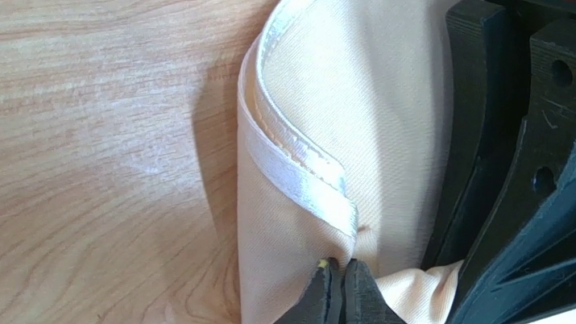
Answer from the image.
Camera-to-pixel column 457, row 97 range?
(A) 18 centimeters
(B) 10 centimeters
(C) 35 centimeters

A

How far off is the napkin near column 367, row 95 from whoever took this picture?
(A) 18 centimeters
(B) 9 centimeters

A

Range to pixel column 334, row 300?
(A) 11 centimeters
(B) 6 centimeters

A

depth from camera for pixel column 429, row 321
(A) 31 centimeters
(B) 17 centimeters

B

Pixel column 456, row 145 and pixel column 536, row 54: which is further from the camera?
(A) pixel column 536, row 54
(B) pixel column 456, row 145

B

Now find how far pixel column 536, row 54 is from the napkin near column 367, row 95.
(A) 9 centimeters
(B) 6 centimeters

B

